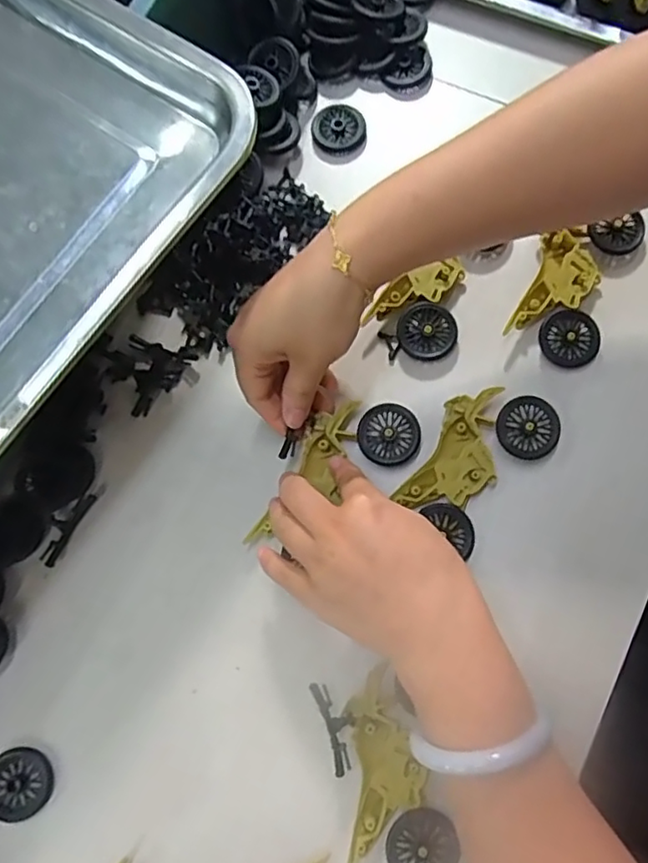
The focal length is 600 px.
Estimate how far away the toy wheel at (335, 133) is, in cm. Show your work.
Endpoints: (310, 130), (366, 130)
Actual size ≈ 4.0 cm
Size in the image = 366 − 310 = 56 px
Depth = focal length × actual size ÷ size in the image = 600 × 4.0 ÷ 56 = 42.9 cm
